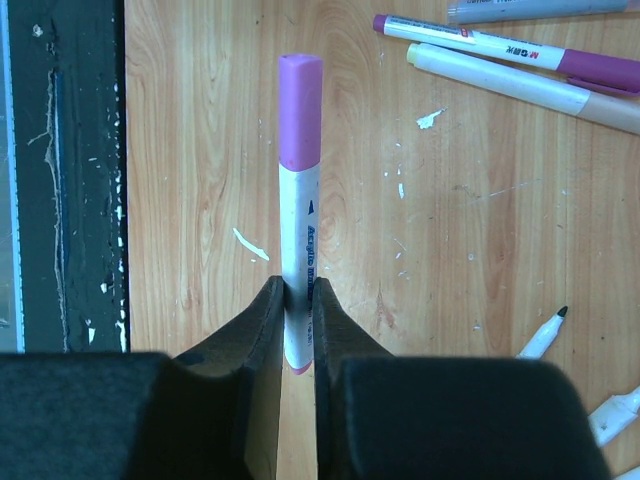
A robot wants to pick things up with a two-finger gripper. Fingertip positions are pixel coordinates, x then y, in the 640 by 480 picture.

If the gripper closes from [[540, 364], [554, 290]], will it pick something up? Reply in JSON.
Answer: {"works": false, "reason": "slips"}

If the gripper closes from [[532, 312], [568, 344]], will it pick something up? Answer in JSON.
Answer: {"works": true}

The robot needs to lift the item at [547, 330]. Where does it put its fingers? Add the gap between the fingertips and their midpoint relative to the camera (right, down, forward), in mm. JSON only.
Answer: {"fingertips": [[520, 312], [574, 347]], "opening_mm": 30, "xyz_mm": [121, 49, 203]}

